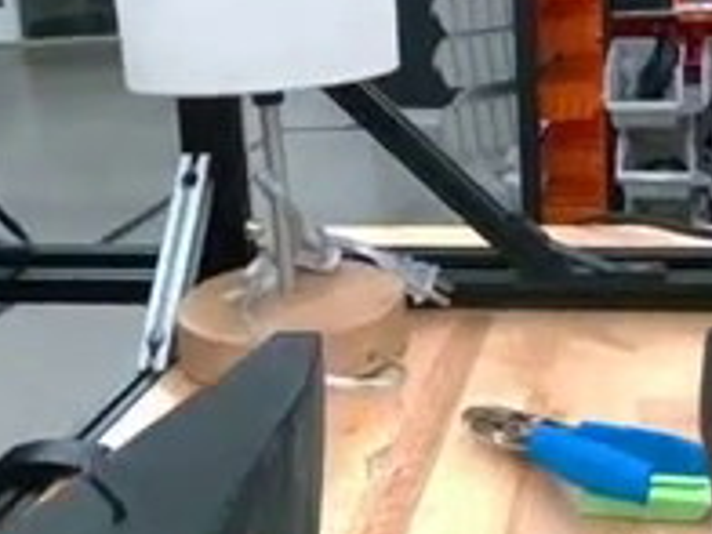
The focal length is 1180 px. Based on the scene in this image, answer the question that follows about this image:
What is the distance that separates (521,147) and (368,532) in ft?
7.667

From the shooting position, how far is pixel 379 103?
0.738m

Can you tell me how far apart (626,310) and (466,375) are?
0.431 feet

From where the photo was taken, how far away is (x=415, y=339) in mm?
721

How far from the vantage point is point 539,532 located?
0.509 m

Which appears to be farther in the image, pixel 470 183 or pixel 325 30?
pixel 470 183

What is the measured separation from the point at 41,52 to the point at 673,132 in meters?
3.945

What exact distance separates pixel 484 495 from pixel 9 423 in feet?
7.663

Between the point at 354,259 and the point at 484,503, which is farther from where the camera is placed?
the point at 354,259

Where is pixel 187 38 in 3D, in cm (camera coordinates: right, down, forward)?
(-8.8, -12.0, 61.1)

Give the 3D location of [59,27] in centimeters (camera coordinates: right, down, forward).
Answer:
(-139.2, -113.5, 552.2)

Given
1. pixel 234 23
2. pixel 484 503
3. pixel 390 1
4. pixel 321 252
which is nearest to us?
pixel 484 503

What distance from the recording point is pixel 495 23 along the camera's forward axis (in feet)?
9.050

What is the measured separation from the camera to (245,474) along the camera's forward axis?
0.249 ft

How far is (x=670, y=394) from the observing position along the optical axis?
62.3cm

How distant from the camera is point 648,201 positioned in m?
2.439

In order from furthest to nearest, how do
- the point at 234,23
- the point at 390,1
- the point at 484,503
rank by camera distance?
the point at 390,1, the point at 234,23, the point at 484,503

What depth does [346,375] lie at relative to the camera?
66.3 cm

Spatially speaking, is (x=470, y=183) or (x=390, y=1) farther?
(x=470, y=183)

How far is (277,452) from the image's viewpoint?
82mm

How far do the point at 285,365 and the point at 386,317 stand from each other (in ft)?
1.942

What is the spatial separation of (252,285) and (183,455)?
25.15 inches

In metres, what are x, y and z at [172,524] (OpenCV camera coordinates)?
(-0.010, 0.015, 0.069)
